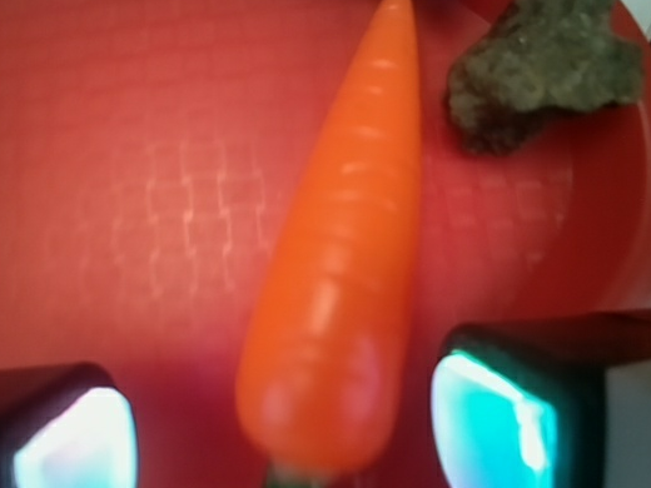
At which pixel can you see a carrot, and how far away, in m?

344,250, 0.07 m

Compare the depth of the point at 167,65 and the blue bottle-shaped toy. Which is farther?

I can't answer that: there isn't a blue bottle-shaped toy in the photo.

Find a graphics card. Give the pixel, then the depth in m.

I can't find the graphics card in this picture.

